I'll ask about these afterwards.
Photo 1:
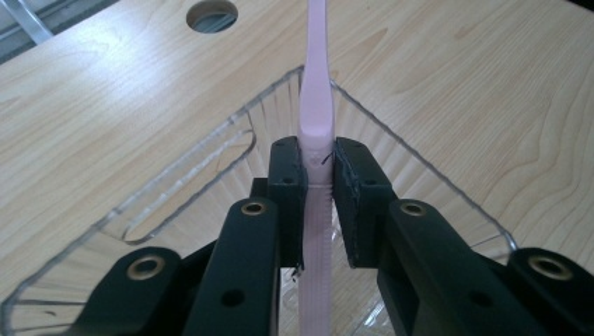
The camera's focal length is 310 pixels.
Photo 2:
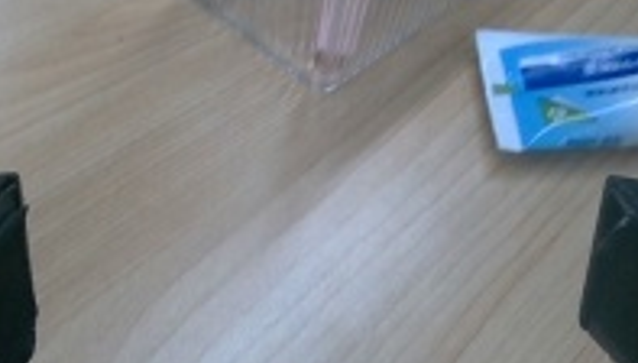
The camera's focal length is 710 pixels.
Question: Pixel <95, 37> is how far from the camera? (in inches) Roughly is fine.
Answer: 10

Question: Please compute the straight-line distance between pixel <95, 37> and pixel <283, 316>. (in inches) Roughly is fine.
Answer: 5

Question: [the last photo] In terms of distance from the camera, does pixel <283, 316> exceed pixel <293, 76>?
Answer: nope

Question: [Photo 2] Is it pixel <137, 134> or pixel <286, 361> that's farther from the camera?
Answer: pixel <137, 134>

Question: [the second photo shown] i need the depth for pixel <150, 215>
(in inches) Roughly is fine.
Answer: 9

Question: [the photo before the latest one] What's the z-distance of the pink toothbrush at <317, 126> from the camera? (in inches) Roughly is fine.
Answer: 4

